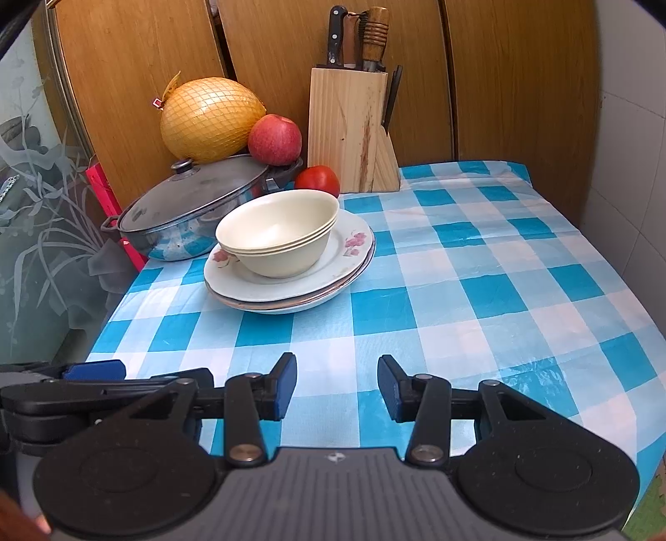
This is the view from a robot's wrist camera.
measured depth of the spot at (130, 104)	44 cm
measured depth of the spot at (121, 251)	77 cm
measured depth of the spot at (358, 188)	49 cm
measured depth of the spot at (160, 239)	36 cm
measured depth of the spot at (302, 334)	28 cm
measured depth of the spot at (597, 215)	53 cm
